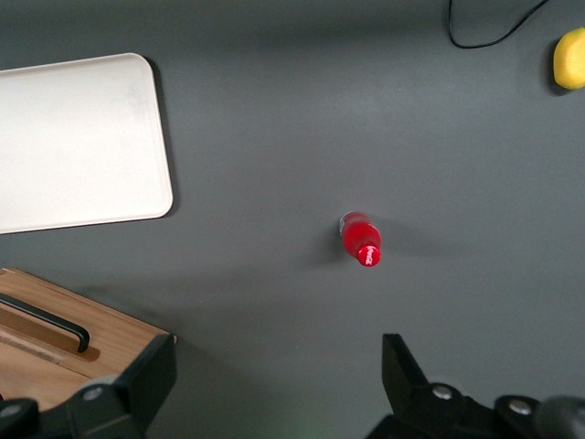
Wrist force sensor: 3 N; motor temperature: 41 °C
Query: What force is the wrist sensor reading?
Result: 3 N
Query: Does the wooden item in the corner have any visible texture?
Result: Yes, it shows a light brown wood grain.
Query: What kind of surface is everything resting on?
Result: A plain, smooth grey surface
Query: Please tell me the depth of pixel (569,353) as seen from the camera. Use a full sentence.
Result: From where the picture was taken, pixel (569,353) is about 24.2 inches away.
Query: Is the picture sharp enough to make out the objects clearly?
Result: Yes, the objects are in reasonably clear focus.
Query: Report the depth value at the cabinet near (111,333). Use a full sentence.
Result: The cabinet near (111,333) sits 22.7 inches from the camera.
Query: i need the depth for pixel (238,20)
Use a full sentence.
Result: The range from the camera to pixel (238,20) is 21.8 inches.
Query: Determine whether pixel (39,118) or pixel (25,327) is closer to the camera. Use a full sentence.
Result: Of pixel (39,118) and pixel (25,327), the one in front from the camera's view is pixel (25,327).
